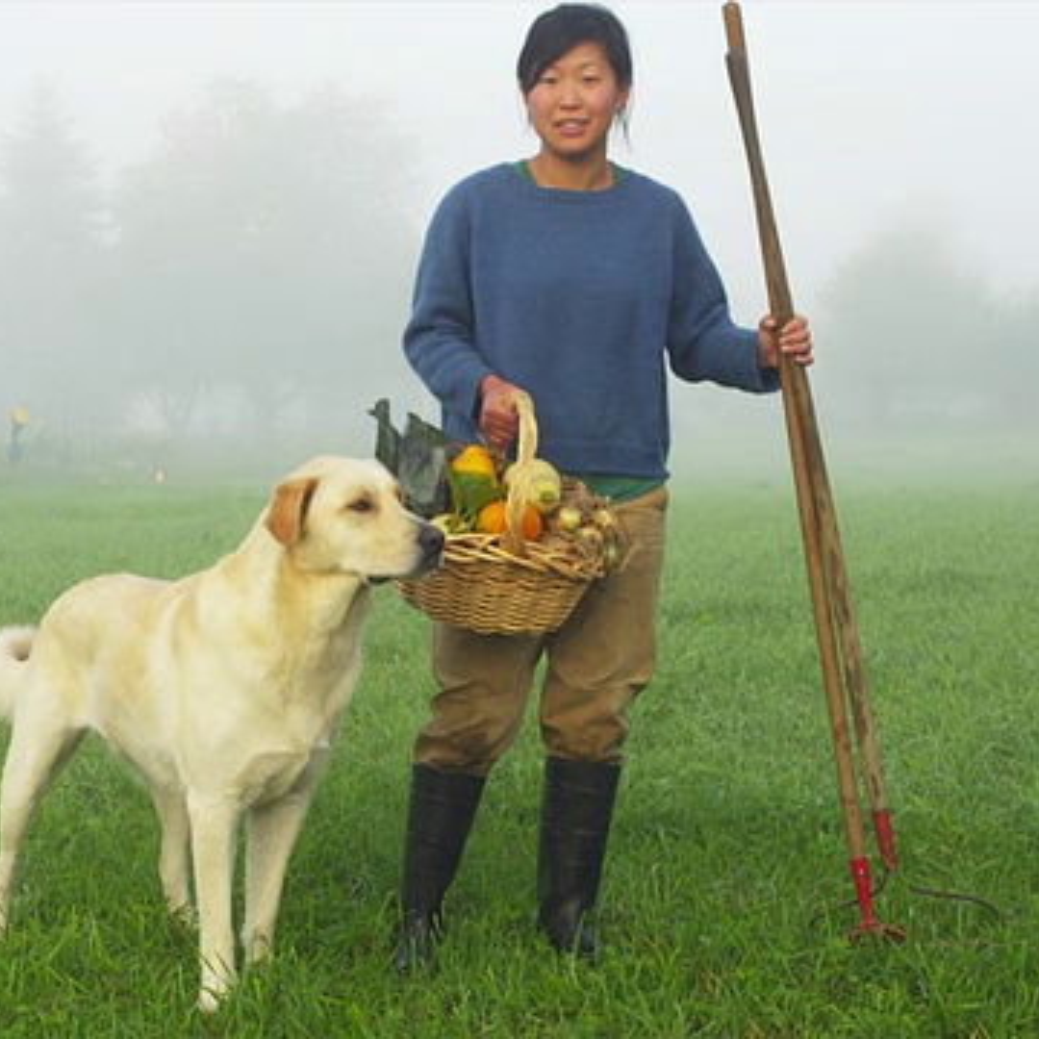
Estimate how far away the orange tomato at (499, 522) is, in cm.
378.9
